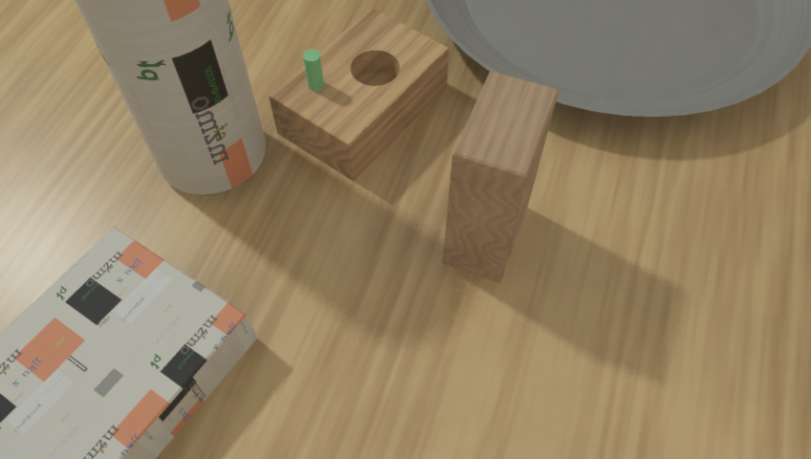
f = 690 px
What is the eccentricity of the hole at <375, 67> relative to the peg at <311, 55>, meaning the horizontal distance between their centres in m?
0.031
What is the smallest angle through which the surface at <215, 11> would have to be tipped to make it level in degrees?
90
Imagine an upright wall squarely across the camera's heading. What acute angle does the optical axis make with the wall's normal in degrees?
58
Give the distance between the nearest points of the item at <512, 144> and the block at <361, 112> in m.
0.049
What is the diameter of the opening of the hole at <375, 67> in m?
0.024
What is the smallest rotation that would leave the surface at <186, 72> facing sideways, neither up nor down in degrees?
0
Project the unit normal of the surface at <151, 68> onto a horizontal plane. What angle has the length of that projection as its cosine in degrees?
0
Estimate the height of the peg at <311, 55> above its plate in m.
0.019
